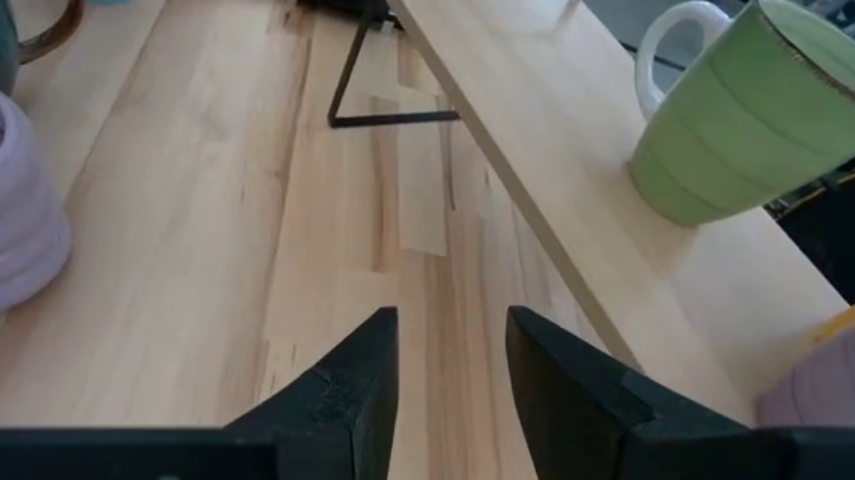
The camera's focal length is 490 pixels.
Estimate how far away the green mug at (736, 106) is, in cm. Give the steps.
Actual span ≈ 8.0 cm
Edges: (691, 66), (815, 178)
Span in the image = √((815 − 691)² + (178 − 66)²) = 167 px
Depth = focal length × actual span ÷ span in the image = 490 × 8.0 ÷ 167 = 23.5 cm
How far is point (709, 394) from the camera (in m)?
0.23
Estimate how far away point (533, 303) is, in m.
0.41
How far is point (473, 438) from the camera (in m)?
0.33
